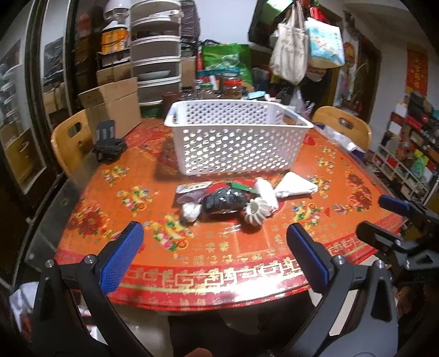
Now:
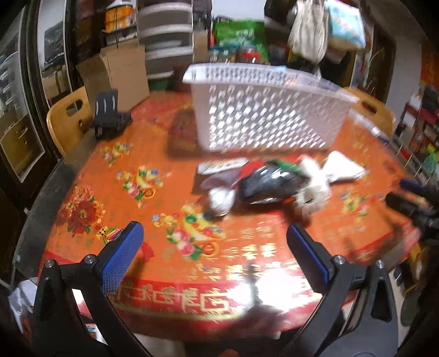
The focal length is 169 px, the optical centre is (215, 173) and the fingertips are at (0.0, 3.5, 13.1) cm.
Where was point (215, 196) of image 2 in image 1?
[186, 208]
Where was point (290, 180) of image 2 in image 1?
[239, 197]
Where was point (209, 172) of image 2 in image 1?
[183, 192]
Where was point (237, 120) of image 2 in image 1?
[205, 153]
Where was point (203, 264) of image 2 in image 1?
[178, 254]
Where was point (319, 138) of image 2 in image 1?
[278, 161]
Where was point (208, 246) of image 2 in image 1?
[181, 242]
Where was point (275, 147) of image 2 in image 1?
[239, 171]
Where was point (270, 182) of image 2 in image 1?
[223, 198]
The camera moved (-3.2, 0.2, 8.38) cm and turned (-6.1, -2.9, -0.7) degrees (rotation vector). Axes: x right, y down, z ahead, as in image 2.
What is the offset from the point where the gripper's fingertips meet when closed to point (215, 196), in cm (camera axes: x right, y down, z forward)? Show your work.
Match in image 1: (186, 208)
Lens distortion: small
Corrected for the turn = (186, 208) rotated by (6.1, 2.9, 0.7) degrees = (195, 189)
Disparity in x = 195 - 215 = -20 px
Pixels from centre = 195 - 215 = -20 px
Depth = (focal length · move right - pixels from centre · move ahead) / disparity = (169 · (-3.2) - (-20) · 8.38) / (-20) = (-540.8 - (-167.6)) / (-20) = -373.2 / (-20) = 18.7 cm
Right of the camera = (x - centre x) · depth / focal length = (215 - 215) · 18.7 / 169 = 0.0 cm
Down from the camera = (y - centre y) · depth / focal length = (196 - 173) · 18.7 / 169 = 2.5 cm
From the fingertips = (right, down, depth) - fingertips = (0.0, 2.5, 18.7) - (0.0, 3.5, 13.1) = (0.0, -1.0, 5.6) cm
Would closing now pinch that exact spot? no
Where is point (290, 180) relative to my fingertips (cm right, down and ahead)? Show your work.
Match in image 1: (239, 197)
Lens distortion: too large to triangulate
Depth by eye ≈ 17.0 cm
Right of the camera ≈ 8.1 cm
Down from the camera ≈ 0.7 cm
From the fingertips = (right, down, depth) - fingertips = (8.1, 0.7, 17.0) - (0.0, 3.5, 13.1) = (8.1, -2.8, 3.9) cm
Would closing now pinch that exact spot? no
